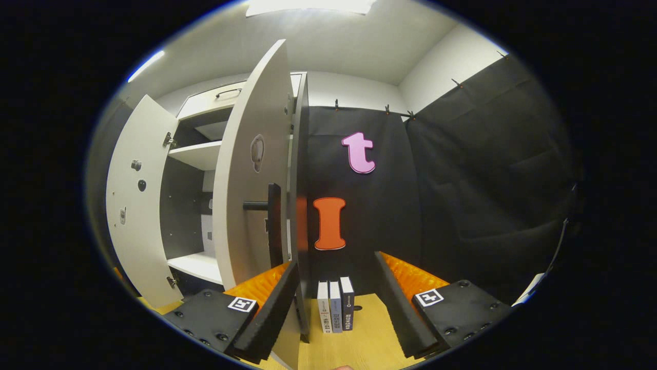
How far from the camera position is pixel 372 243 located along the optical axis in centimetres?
81.4

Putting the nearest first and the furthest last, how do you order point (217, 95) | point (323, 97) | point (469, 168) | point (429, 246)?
point (217, 95) → point (469, 168) → point (429, 246) → point (323, 97)

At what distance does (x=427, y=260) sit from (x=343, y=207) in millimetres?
636

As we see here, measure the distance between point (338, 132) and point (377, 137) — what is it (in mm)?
242

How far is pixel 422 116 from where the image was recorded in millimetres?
871

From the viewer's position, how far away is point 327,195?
82.7cm

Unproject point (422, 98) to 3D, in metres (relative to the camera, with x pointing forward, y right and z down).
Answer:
(1.268, 0.976, -1.074)

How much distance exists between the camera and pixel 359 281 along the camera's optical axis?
786 millimetres

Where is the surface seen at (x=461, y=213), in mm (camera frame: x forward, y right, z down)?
(614, 653, 138)

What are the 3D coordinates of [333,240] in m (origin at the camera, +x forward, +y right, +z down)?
(0.792, 0.020, 0.297)

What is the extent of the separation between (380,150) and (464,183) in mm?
524

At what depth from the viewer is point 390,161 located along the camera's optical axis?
2.959 feet

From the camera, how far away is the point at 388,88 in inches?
62.93

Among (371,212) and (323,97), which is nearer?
(371,212)

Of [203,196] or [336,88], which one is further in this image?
[336,88]

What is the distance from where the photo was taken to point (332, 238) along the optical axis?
0.794m

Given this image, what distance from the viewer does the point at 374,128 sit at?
37.23 inches

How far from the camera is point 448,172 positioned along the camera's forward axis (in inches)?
27.75

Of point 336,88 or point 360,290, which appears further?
point 336,88

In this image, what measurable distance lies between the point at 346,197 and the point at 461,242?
67.4 centimetres

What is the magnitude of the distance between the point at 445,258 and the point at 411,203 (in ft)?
1.379

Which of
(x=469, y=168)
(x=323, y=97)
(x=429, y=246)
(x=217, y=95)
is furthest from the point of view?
(x=323, y=97)

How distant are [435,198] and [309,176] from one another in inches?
28.22
